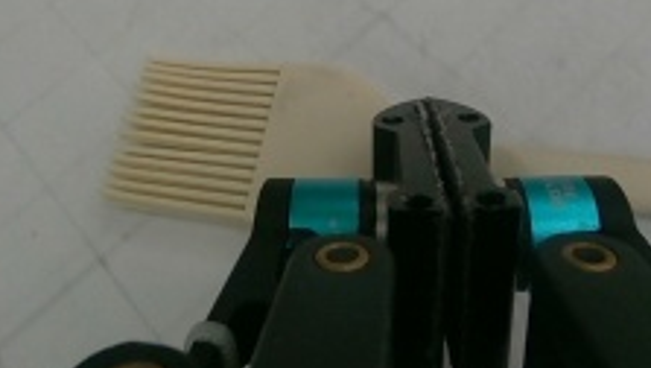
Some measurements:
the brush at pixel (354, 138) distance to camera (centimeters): 10.4
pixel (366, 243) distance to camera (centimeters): 7.0
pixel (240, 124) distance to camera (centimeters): 12.4
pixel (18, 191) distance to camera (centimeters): 12.8
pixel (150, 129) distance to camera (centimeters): 12.8
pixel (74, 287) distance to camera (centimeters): 11.8
